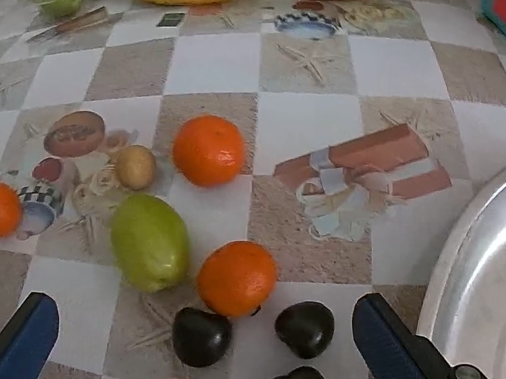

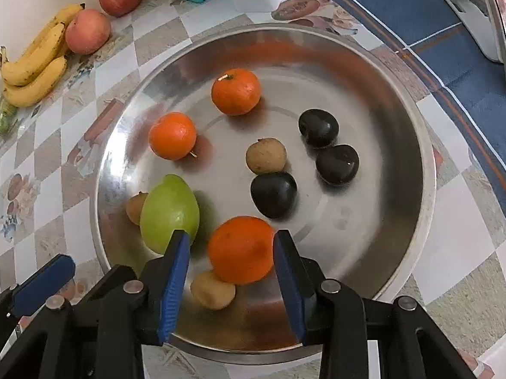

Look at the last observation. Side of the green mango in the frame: left.
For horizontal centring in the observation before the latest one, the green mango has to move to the right.
